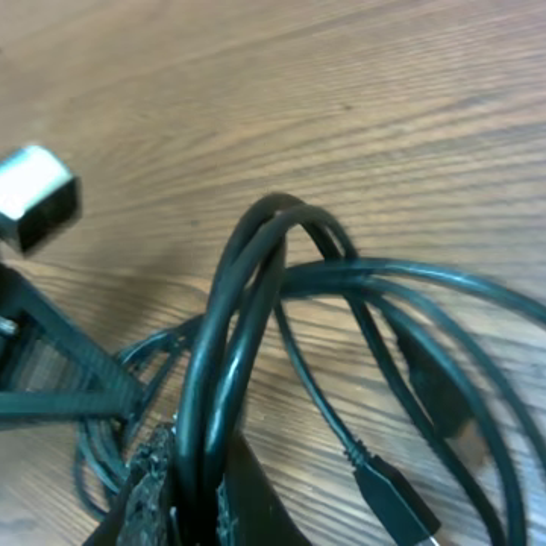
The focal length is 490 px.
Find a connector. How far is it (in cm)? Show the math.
Pixel: (408, 520)
Edges: (373, 513), (411, 485)
Span in the image = √((411 − 373)² + (513 − 485)²) = 47 px
Real span ≈ 1.5 cm
Depth = focal length × real span ÷ span in the image = 490 × 1.5 ÷ 47 = 15.6 cm
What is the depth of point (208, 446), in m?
0.080
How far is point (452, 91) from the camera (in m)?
0.262
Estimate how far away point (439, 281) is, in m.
0.218
